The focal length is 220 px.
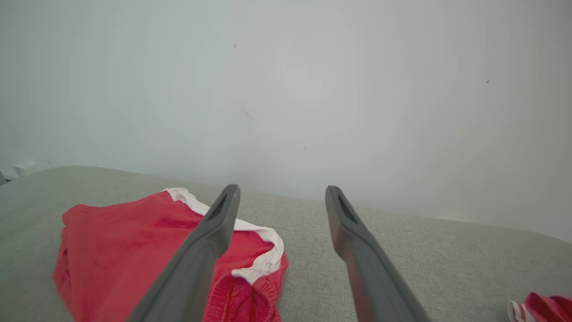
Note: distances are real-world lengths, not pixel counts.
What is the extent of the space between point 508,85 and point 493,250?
35.8 cm

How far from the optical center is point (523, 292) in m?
0.22

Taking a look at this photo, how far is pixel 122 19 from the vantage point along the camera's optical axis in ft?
1.79

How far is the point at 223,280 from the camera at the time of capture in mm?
176

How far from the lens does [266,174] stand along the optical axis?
0.65 metres

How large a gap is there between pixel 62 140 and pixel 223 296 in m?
1.00

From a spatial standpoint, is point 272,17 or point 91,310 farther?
point 272,17

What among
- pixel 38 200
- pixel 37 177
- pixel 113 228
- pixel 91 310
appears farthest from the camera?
pixel 37 177

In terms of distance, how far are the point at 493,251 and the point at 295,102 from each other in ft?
1.46

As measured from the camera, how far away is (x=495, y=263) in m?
0.26

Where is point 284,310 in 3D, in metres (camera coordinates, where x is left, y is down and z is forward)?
(-0.001, 0.134, 0.192)

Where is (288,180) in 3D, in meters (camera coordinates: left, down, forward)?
(-0.012, 0.059, 0.641)

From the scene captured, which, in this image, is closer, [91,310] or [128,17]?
[91,310]

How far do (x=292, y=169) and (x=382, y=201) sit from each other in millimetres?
264

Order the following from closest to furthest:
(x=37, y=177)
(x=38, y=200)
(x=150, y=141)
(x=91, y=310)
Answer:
1. (x=91, y=310)
2. (x=38, y=200)
3. (x=37, y=177)
4. (x=150, y=141)

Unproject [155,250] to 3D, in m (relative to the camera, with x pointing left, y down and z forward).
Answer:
(0.136, 0.096, 0.230)

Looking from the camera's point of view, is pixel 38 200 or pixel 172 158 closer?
pixel 38 200

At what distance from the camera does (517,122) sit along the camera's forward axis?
17.58 inches

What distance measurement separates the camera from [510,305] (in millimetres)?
193

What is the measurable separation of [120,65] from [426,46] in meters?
0.76

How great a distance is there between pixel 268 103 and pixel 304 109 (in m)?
0.09

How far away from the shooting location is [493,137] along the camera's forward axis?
47.1 cm

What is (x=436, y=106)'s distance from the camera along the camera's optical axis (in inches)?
18.59
